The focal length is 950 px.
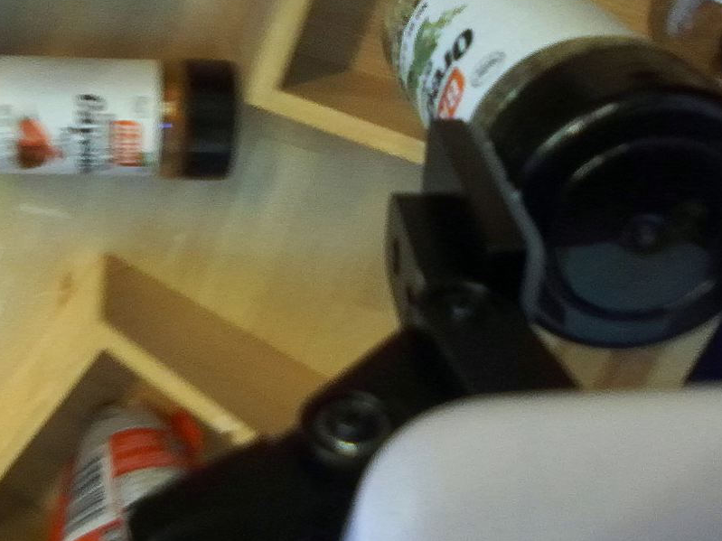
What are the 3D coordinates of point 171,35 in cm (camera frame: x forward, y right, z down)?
(34.9, -7.2, -8.9)

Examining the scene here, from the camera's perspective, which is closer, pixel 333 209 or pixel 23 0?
pixel 23 0

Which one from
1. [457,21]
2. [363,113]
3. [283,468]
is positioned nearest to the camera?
[283,468]

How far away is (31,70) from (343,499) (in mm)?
250

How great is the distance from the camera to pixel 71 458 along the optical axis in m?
0.415

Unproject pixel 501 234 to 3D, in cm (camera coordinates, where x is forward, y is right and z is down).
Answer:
(13.7, 1.9, -0.5)

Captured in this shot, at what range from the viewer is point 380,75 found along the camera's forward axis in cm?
36.6

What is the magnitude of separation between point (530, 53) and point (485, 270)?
0.049 metres

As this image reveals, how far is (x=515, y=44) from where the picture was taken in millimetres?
171

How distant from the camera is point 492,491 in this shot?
87 millimetres

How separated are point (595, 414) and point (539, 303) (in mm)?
57

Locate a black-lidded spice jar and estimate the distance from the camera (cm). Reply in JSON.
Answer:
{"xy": [638, 186], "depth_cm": 14.5}

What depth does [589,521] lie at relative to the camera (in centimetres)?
8.4

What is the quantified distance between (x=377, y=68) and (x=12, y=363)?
0.201 meters

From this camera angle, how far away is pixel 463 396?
11.4cm

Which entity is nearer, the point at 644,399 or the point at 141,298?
the point at 644,399

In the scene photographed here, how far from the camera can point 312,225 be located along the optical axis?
0.402 m

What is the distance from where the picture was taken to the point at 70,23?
1.109 ft
